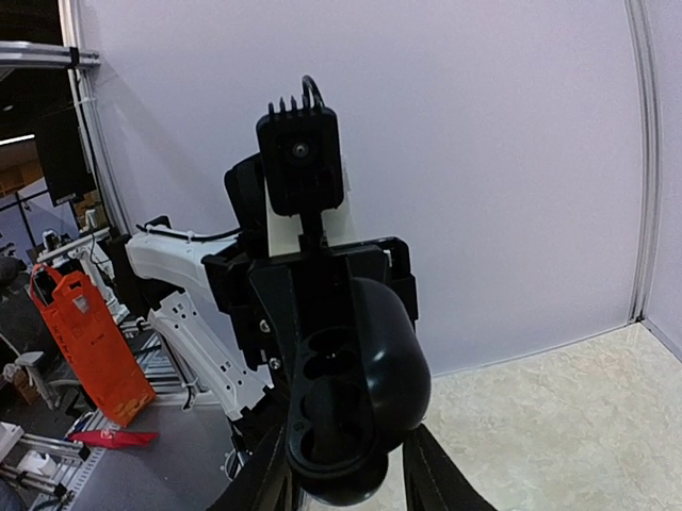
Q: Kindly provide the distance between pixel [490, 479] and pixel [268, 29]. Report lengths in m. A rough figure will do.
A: Approximately 0.75 m.
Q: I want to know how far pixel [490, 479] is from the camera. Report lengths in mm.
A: Maybe 415 mm.
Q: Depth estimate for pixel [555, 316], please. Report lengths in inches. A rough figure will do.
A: 26 in, roughly.
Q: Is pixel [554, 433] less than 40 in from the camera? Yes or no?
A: yes
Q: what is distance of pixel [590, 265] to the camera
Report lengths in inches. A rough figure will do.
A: It's about 24 in away.
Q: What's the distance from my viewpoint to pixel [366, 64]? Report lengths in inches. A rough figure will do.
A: Around 20 in.
